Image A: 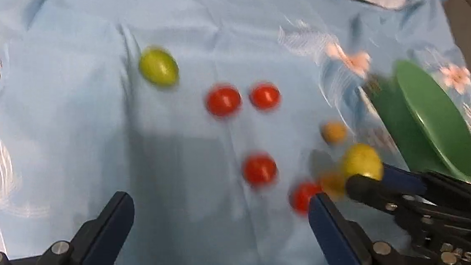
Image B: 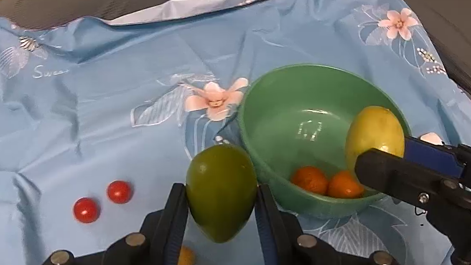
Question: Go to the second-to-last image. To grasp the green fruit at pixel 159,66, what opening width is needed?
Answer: The estimated width of the green fruit at pixel 159,66 is 3.8 cm.

